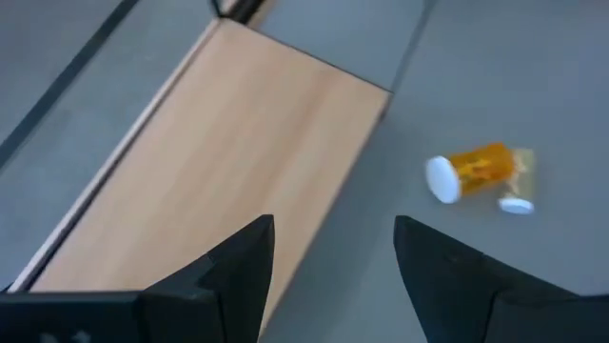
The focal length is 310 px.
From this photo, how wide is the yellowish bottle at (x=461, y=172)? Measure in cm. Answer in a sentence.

The real-world width of the yellowish bottle at (x=461, y=172) is close to 3.8 cm.

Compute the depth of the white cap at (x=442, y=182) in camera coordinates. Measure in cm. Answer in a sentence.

Looking through the camera, the white cap at (x=442, y=182) is about 28.9 cm away.

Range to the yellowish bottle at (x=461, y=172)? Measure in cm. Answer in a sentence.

The yellowish bottle at (x=461, y=172) appears at a camera distance of 28.2 cm.

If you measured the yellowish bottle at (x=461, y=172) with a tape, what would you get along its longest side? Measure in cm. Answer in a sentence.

The overall length of the yellowish bottle at (x=461, y=172) works out to 8.0 cm.

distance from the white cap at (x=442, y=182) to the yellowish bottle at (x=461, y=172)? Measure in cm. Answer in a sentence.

A string stretched from the white cap at (x=442, y=182) to the yellowish bottle at (x=461, y=172) would measure 1.8 cm.

